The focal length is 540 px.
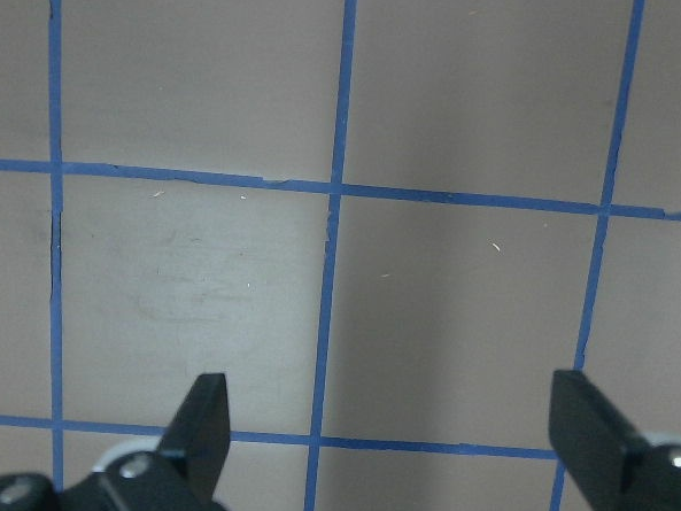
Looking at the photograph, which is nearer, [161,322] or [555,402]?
[555,402]

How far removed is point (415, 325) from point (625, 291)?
0.641ft

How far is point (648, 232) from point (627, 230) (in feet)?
0.063

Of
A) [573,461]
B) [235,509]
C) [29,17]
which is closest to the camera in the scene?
[573,461]

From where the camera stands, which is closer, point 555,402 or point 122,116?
point 555,402

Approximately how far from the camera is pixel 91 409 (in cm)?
50.1

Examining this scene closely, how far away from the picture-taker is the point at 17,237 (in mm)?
473

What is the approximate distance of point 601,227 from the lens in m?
0.478

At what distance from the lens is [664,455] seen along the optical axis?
101 millimetres

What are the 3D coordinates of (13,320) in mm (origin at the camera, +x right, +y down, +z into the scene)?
(-294, 59, 486)

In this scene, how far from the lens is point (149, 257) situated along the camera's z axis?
0.478 meters

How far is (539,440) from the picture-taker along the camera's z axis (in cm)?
51.1

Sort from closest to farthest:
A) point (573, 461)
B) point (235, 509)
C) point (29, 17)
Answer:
point (573, 461), point (29, 17), point (235, 509)

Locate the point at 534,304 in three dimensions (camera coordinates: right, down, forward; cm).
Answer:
(17.8, 4.5, 48.9)

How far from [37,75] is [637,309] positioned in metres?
0.566

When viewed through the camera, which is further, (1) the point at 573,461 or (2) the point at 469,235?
(2) the point at 469,235

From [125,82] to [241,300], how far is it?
0.687 feet

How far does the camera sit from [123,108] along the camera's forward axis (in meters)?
0.456

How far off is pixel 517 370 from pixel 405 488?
15.7cm

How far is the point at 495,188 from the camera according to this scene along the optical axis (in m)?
0.471

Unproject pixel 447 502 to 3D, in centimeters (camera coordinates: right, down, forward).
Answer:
(10.4, 24.1, 52.1)

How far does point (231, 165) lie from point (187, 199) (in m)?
0.048

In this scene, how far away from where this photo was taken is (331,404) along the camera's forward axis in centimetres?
50.3
